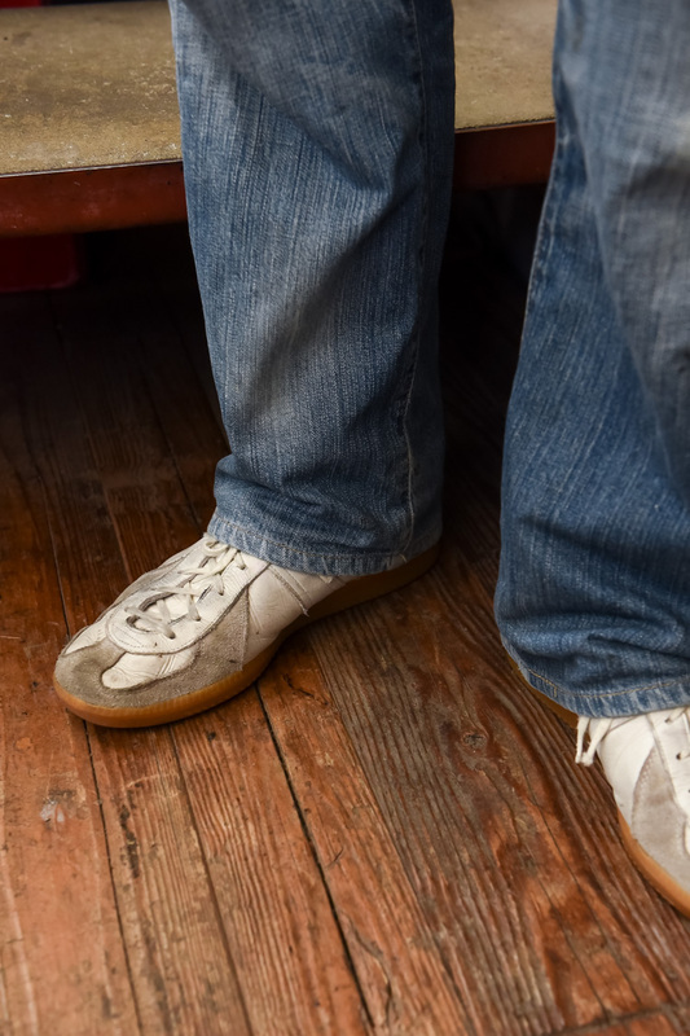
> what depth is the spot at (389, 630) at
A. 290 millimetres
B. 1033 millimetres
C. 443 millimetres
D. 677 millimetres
B.
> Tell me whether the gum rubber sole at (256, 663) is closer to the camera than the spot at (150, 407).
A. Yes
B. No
A.
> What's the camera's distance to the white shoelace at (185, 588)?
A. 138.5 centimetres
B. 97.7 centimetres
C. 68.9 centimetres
B.
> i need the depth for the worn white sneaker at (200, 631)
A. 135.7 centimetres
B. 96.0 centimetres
B.
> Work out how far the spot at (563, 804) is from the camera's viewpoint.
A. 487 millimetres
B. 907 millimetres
B.
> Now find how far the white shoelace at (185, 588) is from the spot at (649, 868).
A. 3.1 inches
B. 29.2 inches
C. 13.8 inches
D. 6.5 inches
C.
